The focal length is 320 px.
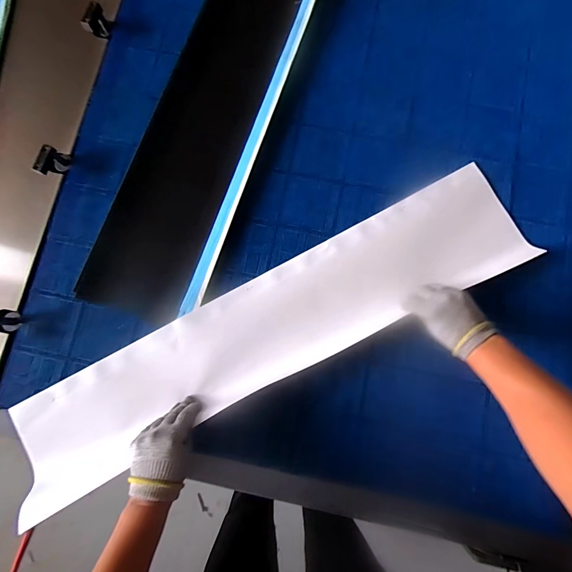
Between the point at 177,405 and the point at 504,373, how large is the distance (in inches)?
17.81

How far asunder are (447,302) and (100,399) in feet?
1.796

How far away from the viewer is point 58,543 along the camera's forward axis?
105.5 centimetres

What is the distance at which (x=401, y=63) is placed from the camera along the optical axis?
60.6cm

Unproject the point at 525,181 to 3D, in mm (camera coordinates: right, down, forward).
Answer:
(436, -190, 577)

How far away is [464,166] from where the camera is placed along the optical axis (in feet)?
1.886

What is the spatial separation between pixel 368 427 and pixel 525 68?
0.728 m

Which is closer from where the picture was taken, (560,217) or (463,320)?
(463,320)

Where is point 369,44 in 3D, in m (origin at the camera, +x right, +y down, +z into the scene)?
(0.161, -0.463, 0.616)

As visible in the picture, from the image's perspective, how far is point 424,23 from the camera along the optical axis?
0.619m

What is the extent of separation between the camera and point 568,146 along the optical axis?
0.575 meters

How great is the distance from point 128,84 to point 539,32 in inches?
31.66

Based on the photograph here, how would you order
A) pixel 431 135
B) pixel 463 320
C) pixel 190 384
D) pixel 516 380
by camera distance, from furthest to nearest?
pixel 431 135
pixel 190 384
pixel 463 320
pixel 516 380

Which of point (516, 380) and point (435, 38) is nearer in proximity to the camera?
point (516, 380)

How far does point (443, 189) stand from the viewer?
1.846 feet

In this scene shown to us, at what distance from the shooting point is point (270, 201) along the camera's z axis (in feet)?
1.884

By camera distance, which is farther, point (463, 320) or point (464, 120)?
point (464, 120)

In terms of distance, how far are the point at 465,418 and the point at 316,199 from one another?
0.437m

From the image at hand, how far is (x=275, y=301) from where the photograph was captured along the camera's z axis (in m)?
0.540

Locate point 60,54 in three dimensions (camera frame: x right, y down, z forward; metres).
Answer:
(-0.500, -0.514, 0.728)

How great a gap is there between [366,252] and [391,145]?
0.207 meters

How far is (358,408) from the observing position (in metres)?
0.522

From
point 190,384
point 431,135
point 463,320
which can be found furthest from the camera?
point 431,135
